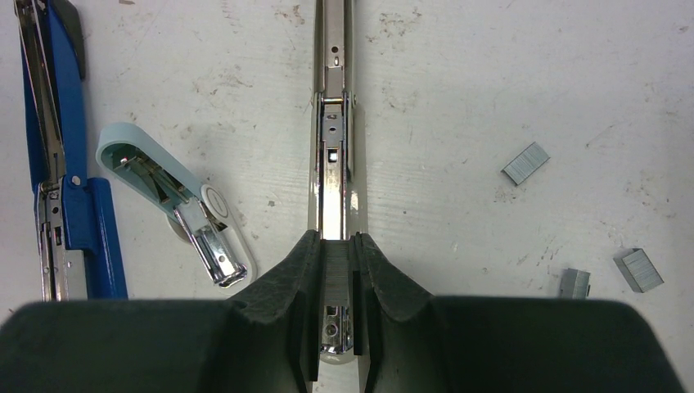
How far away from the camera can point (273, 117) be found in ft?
0.75

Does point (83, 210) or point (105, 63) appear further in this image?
point (105, 63)

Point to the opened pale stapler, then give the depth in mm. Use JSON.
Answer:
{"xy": [331, 155], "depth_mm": 193}

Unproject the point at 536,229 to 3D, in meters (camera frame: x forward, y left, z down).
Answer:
(0.203, -0.110, 0.019)

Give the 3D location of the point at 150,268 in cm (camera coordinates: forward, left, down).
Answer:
(22.4, 12.3, 4.6)

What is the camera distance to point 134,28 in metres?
0.25

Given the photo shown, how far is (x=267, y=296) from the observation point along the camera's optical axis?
0.08m

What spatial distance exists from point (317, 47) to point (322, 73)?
18 mm

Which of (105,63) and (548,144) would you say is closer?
(548,144)

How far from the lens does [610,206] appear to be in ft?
0.66

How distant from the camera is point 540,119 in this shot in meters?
0.21

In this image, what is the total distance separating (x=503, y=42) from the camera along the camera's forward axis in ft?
0.72

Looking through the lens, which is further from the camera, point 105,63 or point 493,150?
point 105,63

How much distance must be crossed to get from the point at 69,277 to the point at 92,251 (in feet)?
0.06

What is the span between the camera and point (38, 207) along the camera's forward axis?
20.7 centimetres

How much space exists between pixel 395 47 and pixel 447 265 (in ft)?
0.46

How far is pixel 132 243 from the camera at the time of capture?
0.747ft

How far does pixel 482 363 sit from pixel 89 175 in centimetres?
27.7

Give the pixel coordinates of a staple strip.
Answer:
(337, 274)
